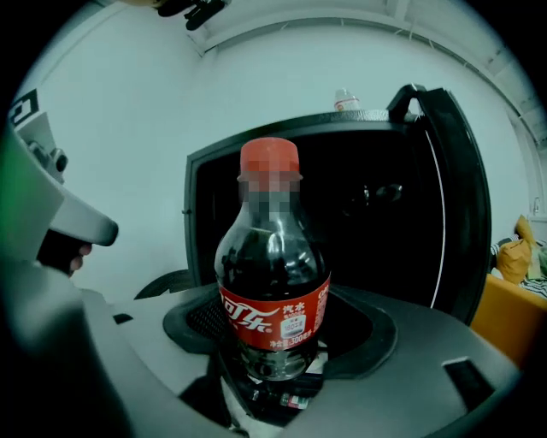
nearer the camera, the surface at (248, 103) or the surface at (187, 221): The surface at (187, 221)
straight-line distance the surface at (176, 166) to the surface at (217, 110): 44 centimeters
the surface at (181, 164) / the surface at (248, 103) distance: 55 centimeters
the surface at (181, 164) distance from viewpoint: 68 centimeters
depth of the surface at (226, 117): 63 centimeters
the surface at (195, 126) to the surface at (187, 221) straight line: 89 centimeters
distance camera to the surface at (217, 110): 65 centimeters
the surface at (176, 166) distance to camera: 66 centimeters
